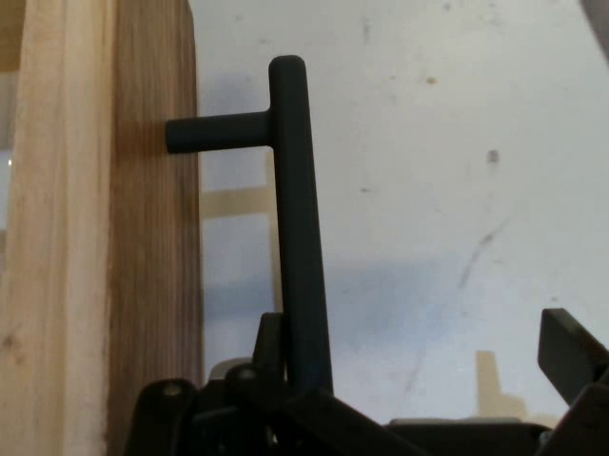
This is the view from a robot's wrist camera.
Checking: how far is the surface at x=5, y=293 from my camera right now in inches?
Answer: Maybe 5.4 in.
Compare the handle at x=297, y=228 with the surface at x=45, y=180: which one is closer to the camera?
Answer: the surface at x=45, y=180
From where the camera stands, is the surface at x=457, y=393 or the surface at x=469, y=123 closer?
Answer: The surface at x=457, y=393, I think.
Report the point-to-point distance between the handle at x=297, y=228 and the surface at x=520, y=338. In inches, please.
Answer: Looks like 4.9 in.
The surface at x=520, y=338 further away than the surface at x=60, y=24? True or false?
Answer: true
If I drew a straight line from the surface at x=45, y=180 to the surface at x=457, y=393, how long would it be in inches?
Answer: Close to 7.3 in.
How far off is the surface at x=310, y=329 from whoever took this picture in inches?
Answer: 7.0 in or so.
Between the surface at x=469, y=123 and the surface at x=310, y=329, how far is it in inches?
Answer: I'd say 6.3 in.
